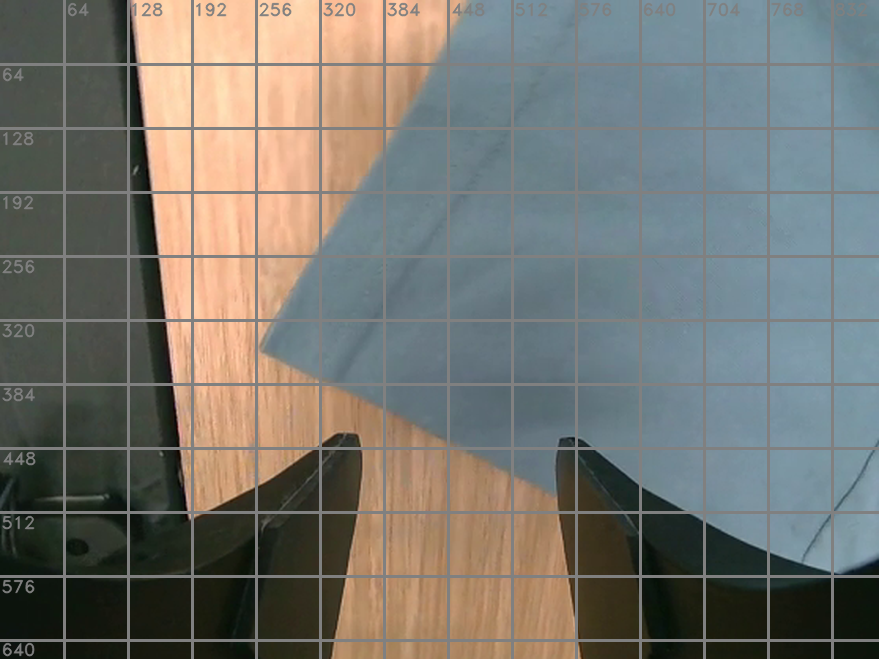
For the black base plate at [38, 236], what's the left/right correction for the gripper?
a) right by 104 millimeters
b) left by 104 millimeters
b)
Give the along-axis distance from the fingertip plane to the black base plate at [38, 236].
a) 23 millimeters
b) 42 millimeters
b)
